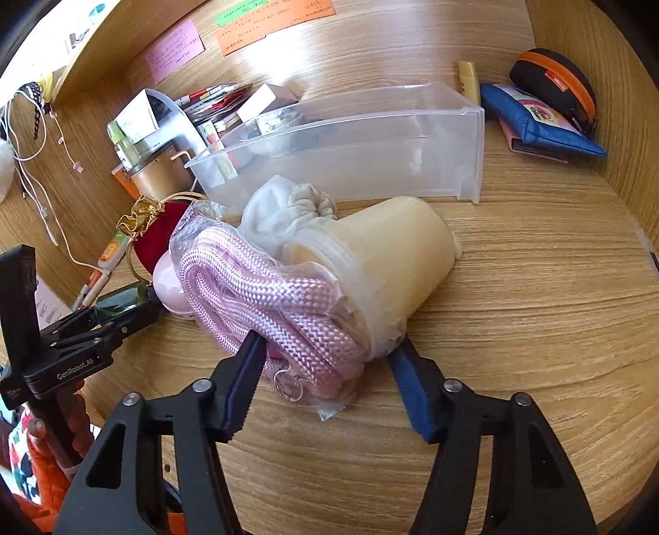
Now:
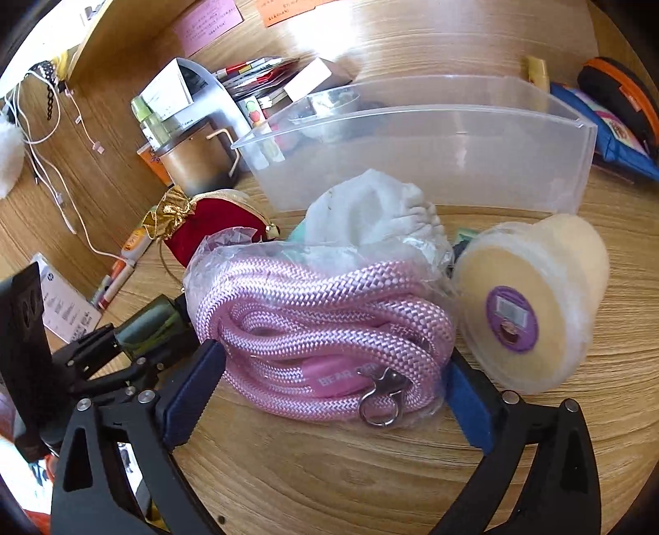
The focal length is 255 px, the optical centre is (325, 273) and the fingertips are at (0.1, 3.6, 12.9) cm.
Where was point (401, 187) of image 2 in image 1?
[294, 186]
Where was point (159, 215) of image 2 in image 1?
[135, 213]
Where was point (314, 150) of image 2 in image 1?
[261, 166]
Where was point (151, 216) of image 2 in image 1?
[127, 218]
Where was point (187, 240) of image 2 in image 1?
[158, 236]
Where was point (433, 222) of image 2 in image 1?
[324, 212]
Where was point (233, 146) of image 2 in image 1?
[190, 163]
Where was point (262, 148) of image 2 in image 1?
[218, 167]
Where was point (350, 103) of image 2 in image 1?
[293, 121]
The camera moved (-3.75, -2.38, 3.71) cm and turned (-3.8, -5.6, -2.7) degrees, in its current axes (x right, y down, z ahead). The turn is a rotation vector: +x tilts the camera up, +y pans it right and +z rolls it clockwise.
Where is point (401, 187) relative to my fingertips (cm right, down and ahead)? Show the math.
Match in image 1: (294, 186)
Lens distortion: too large to triangulate
Depth by eye ≈ 11.0 cm
Right of the camera ≈ 3.5 cm
Down from the camera ≈ -4.0 cm
From the fingertips = (right, down, depth) - fingertips = (3.5, -4.0, 11.0) - (0.1, 3.6, 12.9) = (3.4, -7.6, -1.9) cm
Would the fingertips close on that exact spot? no
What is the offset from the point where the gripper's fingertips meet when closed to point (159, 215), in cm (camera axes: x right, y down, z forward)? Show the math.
Match in image 1: (135, 213)
Lens distortion: too large to triangulate
Depth by eye ≈ 13.4 cm
Right of the camera ≈ -10.5 cm
Down from the camera ≈ -3.7 cm
From the fingertips = (right, down, depth) - fingertips = (-10.5, -3.7, 13.4) - (0.1, 3.6, 12.9) = (-10.6, -7.3, 0.5) cm
Would the fingertips close on that exact spot? no
